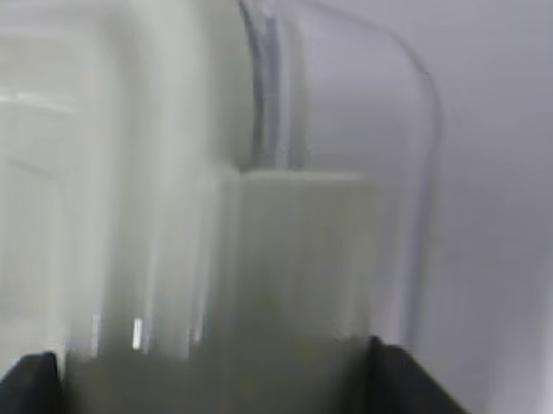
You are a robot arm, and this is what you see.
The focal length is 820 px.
Out of point (x=398, y=298) and point (x=155, y=19), which one is the farther away?
A. point (x=398, y=298) B. point (x=155, y=19)
A.
I'd like to know the distance between point (x=220, y=61) and point (x=206, y=260).
A. 0.4 in B. 0.1 in C. 0.9 in D. 0.2 in
C.
how far is point (x=155, y=19) from point (x=474, y=120) in real life
A. 5.5 in B. 2.8 in C. 1.4 in D. 10.9 in
B.
Is point (x=206, y=234) less than 2 in out from the lens?
A. No B. Yes
A.
How far is point (x=398, y=298) to point (x=117, y=21)?
A. 20.8 in B. 6.2 in C. 11.4 in D. 3.4 in
D.
what depth is point (x=206, y=260) at
A. 7.3 in B. 1.9 in C. 3.7 in D. 1.0 in
C.
